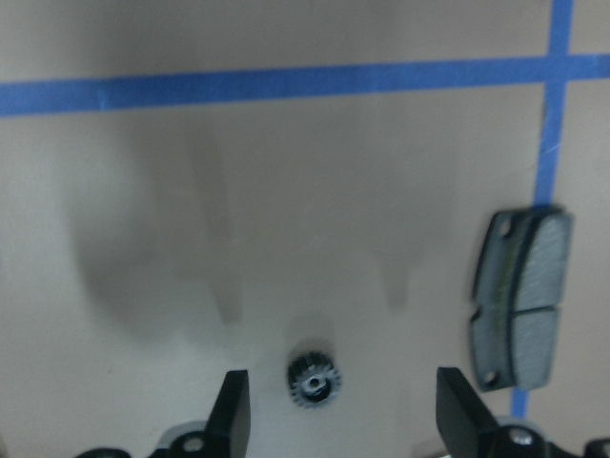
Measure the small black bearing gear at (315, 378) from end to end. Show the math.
Physical size: about 2.3 cm
Edge pixels: (290, 391), (336, 368)
Size in the image = sqrt((336 - 290)^2 + (391 - 368)^2) = 51 px
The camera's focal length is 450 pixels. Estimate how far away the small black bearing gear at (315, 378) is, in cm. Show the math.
Depth = focal length * physical size / size in the image = 450 * 2.3 / 51 = 20.3 cm
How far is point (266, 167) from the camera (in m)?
0.166
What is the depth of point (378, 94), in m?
0.167
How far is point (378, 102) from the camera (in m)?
0.169
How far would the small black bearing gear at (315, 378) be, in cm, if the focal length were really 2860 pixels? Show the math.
Depth = focal length * physical size / size in the image = 2860 * 2.3 / 51 = 129.0 cm
